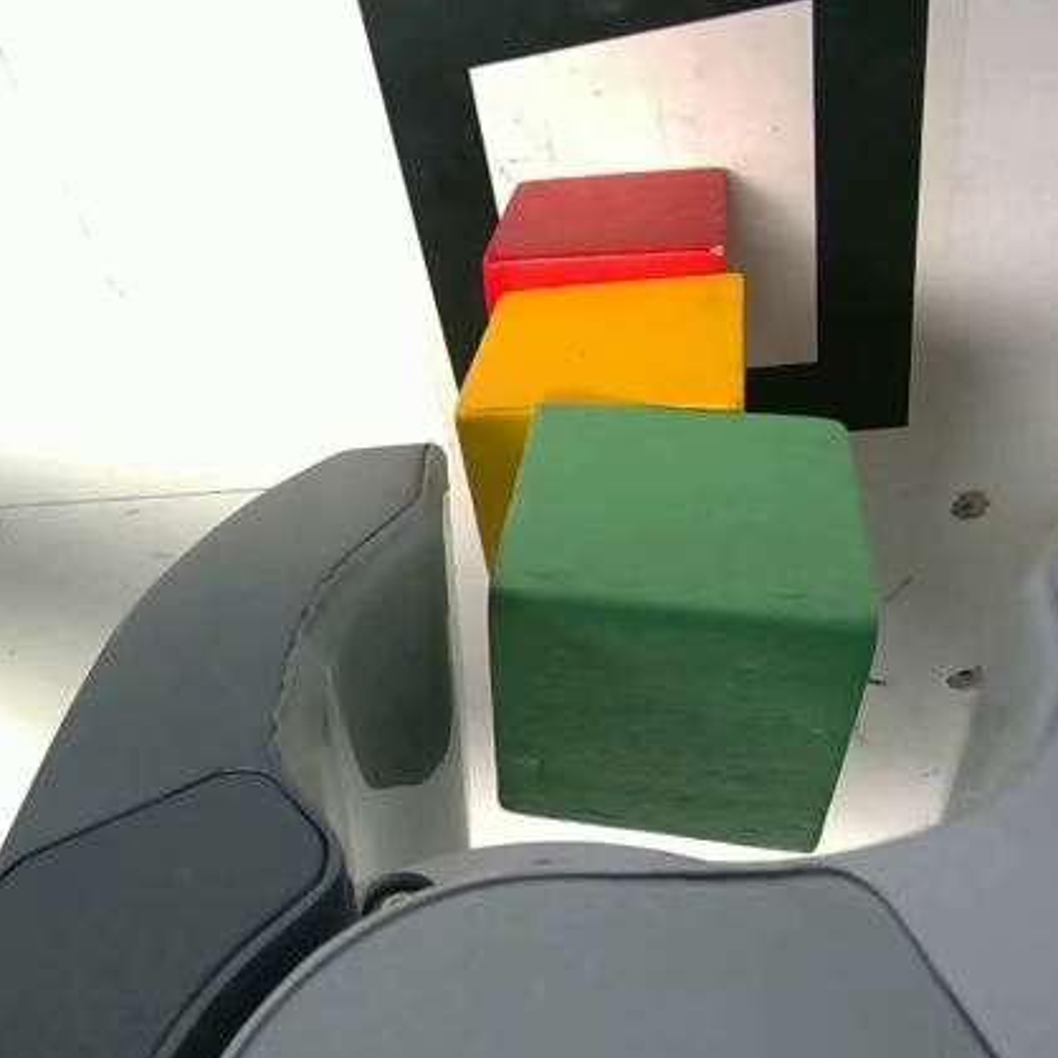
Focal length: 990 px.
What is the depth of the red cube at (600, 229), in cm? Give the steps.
Real span ≈ 4.3 cm
Edges: (486, 249), (728, 208)
Apparent span = √((728 - 486)² + (249 - 208)²) = 245 px
Distance = focal length · real span / apparent span = 990 · 4.3 / 245 = 17.4 cm
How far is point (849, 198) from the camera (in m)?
0.187
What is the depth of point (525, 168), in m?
0.197
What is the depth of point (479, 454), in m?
0.144
